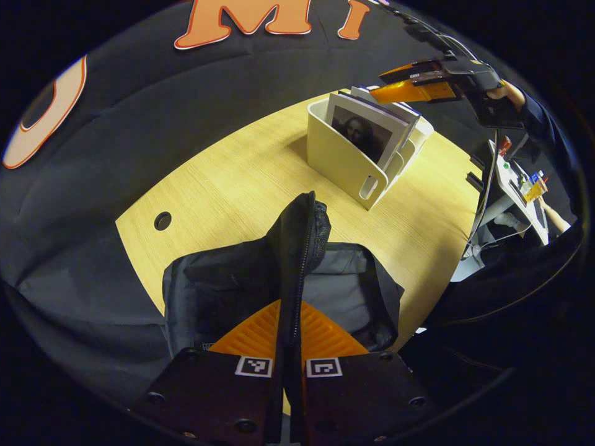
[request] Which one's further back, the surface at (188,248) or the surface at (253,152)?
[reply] surface at (253,152)
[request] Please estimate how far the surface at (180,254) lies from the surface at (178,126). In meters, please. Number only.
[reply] 0.360
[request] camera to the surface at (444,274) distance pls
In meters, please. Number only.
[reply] 0.387
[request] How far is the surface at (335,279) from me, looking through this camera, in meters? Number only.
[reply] 0.343
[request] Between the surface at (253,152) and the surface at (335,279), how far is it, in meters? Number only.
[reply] 0.433
